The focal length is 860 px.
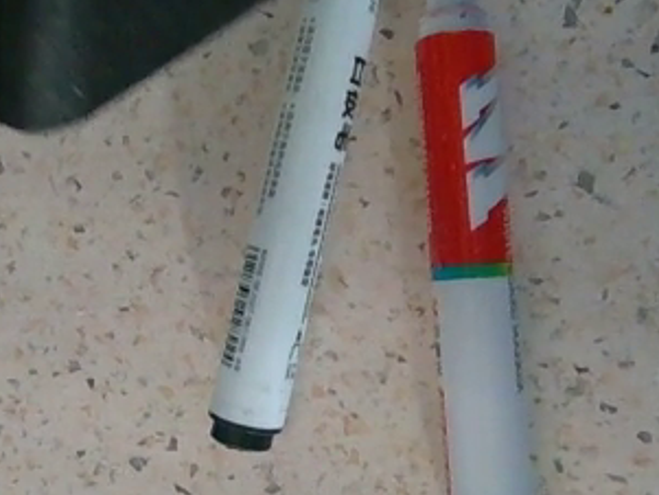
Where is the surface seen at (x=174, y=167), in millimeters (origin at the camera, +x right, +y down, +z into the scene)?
(-35, -18, 188)

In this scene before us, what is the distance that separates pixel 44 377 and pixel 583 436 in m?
0.118

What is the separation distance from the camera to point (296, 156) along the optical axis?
164mm

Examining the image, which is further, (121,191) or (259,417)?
(121,191)

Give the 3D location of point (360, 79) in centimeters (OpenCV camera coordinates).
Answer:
(0.6, -3.3, 16.9)

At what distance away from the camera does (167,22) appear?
0.081 meters

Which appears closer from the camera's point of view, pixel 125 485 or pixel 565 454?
pixel 565 454

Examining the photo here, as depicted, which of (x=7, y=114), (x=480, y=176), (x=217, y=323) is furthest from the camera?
(x=217, y=323)

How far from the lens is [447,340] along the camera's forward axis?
16.7 centimetres

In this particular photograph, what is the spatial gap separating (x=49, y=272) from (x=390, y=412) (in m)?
0.085

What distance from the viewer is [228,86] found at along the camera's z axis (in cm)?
18.5

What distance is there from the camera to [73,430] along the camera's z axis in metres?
0.193

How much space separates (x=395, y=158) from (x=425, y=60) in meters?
0.021

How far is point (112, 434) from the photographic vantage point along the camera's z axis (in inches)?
7.49

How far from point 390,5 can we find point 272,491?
0.338 ft

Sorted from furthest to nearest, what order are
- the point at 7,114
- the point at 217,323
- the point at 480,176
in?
the point at 217,323 → the point at 480,176 → the point at 7,114

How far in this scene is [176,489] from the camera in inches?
7.31

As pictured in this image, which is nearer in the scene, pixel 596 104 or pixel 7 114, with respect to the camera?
pixel 7 114

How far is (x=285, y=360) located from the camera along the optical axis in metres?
0.167

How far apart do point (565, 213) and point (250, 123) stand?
66 mm

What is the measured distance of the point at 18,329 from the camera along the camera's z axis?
19.8 centimetres

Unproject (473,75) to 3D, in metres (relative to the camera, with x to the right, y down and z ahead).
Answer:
(0.026, -0.031, 0.161)

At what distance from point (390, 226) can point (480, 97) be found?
3.1 cm
